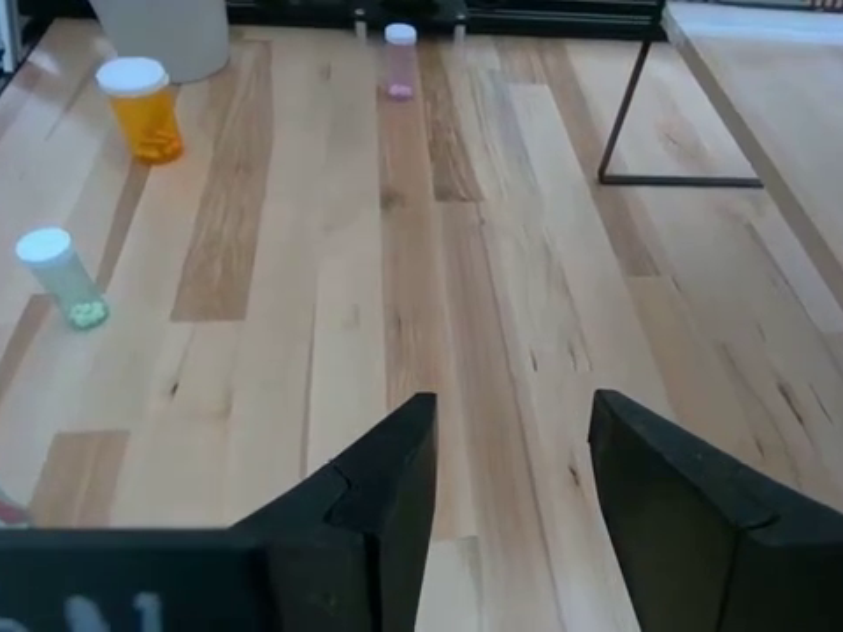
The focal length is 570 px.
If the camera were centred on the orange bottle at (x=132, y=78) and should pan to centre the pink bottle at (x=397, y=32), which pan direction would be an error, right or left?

Left

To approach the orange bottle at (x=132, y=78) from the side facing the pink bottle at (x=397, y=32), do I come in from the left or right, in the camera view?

Right

